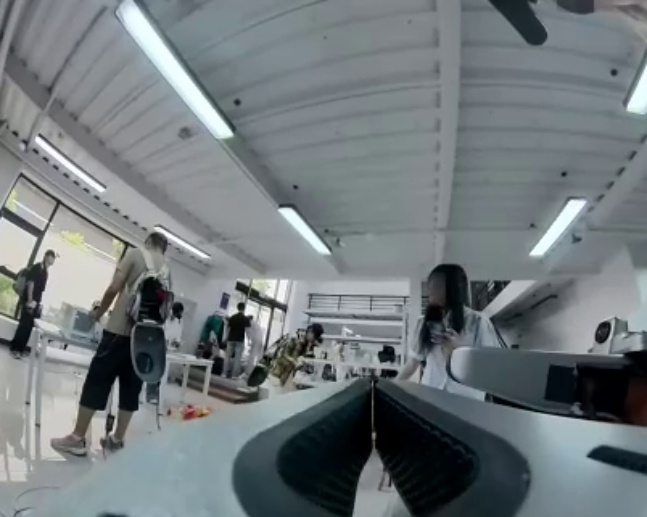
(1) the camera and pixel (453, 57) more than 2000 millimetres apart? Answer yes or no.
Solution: No
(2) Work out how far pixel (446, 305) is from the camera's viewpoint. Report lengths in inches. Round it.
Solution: Estimated at 48 inches.
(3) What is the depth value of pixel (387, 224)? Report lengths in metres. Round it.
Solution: I'd say 3.36 metres.
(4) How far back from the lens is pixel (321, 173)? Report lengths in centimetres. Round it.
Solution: Somewhere near 263 centimetres.
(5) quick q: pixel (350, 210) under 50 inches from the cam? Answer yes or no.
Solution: No
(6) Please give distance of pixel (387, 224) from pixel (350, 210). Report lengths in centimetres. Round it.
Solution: I get 60 centimetres.
